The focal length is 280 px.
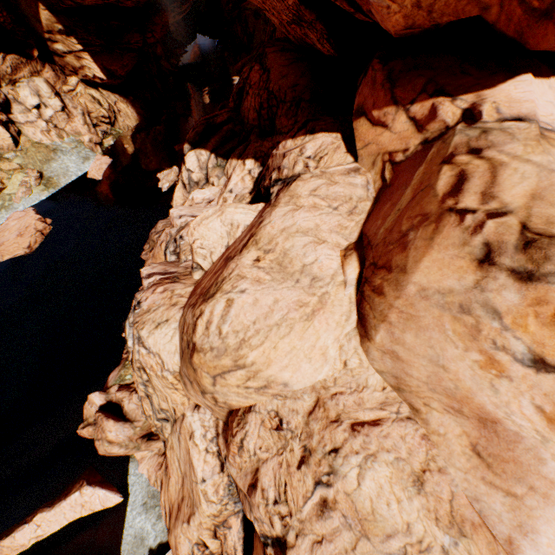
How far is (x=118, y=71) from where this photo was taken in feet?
90.8

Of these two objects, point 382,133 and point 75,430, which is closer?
point 382,133

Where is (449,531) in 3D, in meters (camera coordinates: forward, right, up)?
(4.08, 2.53, -3.73)

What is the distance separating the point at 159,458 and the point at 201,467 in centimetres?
540

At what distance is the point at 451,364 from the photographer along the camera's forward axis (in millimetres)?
4656

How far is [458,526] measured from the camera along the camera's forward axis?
4145 mm

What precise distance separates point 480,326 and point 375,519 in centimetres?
333

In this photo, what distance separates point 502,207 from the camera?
4500mm

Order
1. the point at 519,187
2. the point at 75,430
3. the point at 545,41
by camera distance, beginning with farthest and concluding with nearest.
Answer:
the point at 75,430
the point at 545,41
the point at 519,187

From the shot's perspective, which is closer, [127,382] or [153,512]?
[153,512]

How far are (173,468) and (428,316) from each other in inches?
390

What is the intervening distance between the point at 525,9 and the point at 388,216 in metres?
4.63

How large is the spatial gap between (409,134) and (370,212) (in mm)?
2122

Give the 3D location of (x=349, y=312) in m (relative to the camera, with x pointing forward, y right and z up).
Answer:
(6.14, 1.60, -0.78)

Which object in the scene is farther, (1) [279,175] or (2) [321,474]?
(1) [279,175]

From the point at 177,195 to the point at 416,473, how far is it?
17691 mm

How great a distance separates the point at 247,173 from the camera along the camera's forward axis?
14367mm

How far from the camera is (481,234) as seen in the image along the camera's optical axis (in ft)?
13.9

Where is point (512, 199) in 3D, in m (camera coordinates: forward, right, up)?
(4.54, 3.84, 1.28)

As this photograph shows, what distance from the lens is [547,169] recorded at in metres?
4.66

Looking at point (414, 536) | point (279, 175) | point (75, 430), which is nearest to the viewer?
point (414, 536)

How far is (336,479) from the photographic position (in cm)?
450

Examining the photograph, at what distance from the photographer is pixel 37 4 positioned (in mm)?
22375
